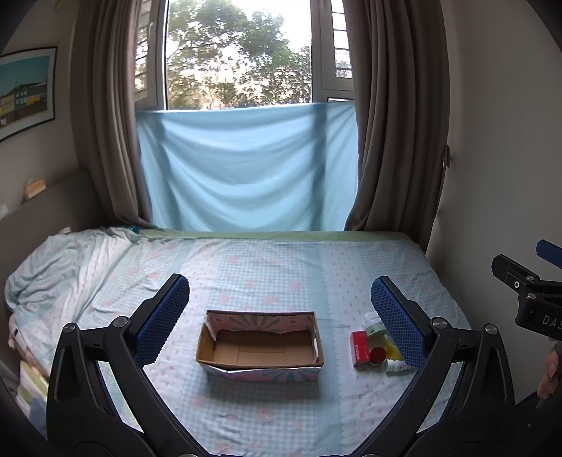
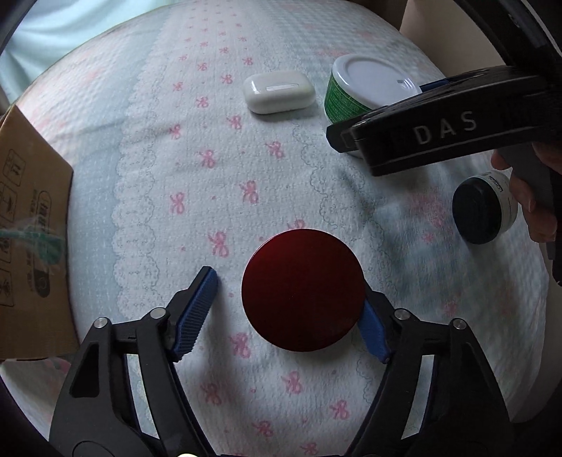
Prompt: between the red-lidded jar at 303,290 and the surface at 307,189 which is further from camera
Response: The surface at 307,189

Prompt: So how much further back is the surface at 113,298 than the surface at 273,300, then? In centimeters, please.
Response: 2.3 cm

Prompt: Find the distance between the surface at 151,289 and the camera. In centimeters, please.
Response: 10.9 cm

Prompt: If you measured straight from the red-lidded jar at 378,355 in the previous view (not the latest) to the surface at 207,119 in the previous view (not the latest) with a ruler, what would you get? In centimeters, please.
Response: 126.8 cm

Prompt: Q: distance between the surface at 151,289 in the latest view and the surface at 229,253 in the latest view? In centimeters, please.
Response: 5.6 cm

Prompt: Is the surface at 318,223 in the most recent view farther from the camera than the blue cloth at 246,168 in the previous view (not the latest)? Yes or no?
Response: No

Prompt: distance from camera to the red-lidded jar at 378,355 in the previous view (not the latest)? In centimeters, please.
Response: 47.0 cm

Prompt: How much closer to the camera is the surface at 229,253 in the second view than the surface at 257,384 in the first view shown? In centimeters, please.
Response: 32.3 cm

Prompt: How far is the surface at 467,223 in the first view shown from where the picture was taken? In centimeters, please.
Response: 71.6 cm

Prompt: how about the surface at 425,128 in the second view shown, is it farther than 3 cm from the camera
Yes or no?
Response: Yes

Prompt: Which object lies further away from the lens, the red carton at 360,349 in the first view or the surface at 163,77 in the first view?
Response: The surface at 163,77 in the first view

